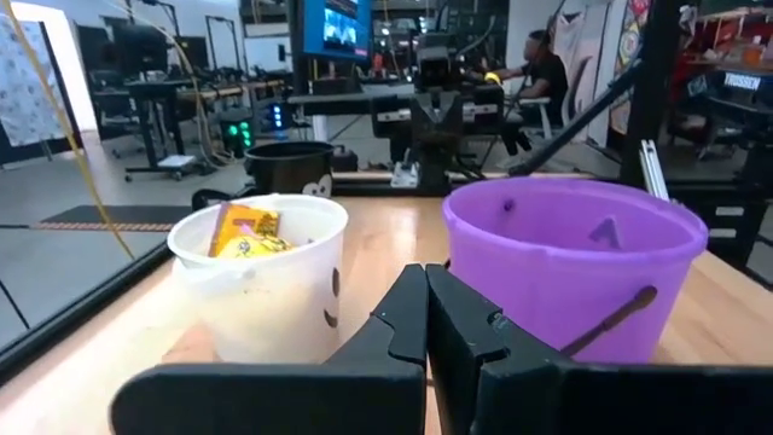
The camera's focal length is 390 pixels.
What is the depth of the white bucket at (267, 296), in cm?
29.6
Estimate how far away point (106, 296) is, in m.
0.430
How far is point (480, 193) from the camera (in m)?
0.367
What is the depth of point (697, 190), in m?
0.724
